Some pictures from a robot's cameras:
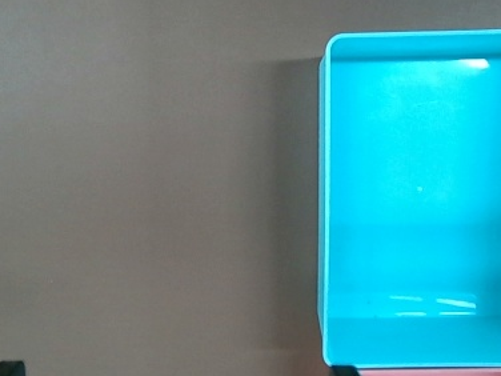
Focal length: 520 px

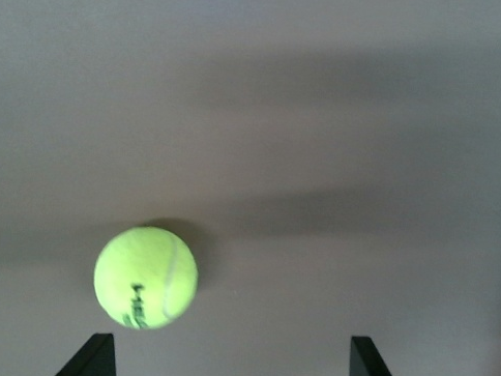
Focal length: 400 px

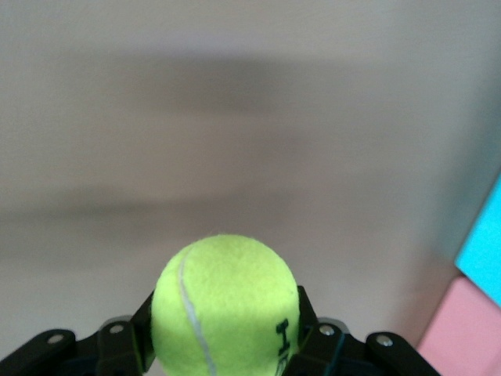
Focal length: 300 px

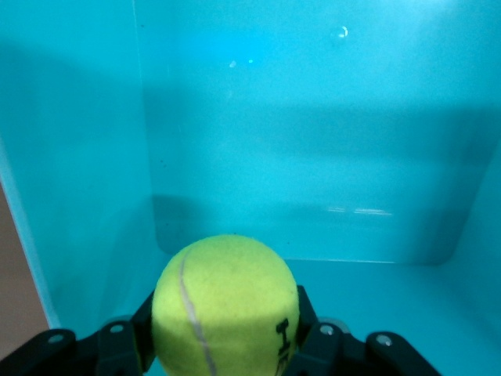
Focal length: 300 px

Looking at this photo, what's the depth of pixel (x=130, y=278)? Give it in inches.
Close to 7.1 inches.
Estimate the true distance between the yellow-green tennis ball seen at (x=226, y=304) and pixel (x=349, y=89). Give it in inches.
It's about 5.4 inches.
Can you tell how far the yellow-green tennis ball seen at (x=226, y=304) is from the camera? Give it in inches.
About 4.3 inches from the camera.
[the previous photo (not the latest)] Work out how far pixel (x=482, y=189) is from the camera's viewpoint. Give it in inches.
Roughly 12.0 inches.
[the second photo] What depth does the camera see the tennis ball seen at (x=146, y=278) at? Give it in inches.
9.6 inches from the camera.
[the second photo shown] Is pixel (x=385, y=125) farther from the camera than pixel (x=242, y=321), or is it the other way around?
Pixel (x=242, y=321) is further.
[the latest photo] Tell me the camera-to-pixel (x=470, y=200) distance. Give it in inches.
It's roughly 8.0 inches from the lens.
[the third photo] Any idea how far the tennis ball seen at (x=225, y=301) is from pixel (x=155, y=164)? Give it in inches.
I'd say 4.2 inches.
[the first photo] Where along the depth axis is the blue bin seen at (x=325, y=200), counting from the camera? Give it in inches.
Roughly 19.3 inches.
